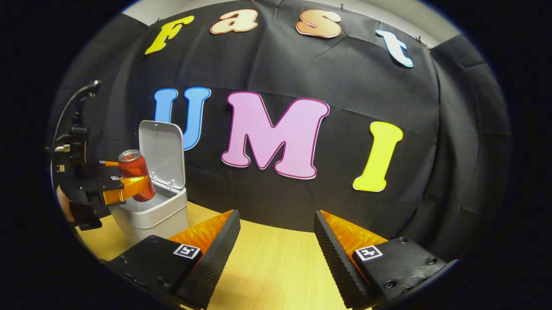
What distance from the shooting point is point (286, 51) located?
0.45 meters

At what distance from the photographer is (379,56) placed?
1.333ft

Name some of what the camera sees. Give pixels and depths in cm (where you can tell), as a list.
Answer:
- light wooden table (271, 274)
- open grey garbage bin (154, 213): 22.6 cm

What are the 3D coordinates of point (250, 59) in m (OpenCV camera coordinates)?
(-0.095, -0.402, 0.469)

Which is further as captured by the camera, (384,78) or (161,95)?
(161,95)

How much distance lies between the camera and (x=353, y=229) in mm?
97

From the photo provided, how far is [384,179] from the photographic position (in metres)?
0.51

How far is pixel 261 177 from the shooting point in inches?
21.97

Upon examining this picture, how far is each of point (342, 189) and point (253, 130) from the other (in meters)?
0.41

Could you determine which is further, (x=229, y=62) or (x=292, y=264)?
(x=229, y=62)

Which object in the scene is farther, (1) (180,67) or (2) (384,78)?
(1) (180,67)

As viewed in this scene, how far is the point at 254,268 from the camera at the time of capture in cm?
38.0

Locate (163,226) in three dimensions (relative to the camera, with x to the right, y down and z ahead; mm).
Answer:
(-257, 189, 253)

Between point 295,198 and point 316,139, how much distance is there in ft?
0.86

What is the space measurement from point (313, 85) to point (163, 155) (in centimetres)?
51.8

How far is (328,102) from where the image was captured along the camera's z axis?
47.1 cm

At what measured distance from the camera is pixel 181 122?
54.2cm

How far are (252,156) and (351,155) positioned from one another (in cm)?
34.6
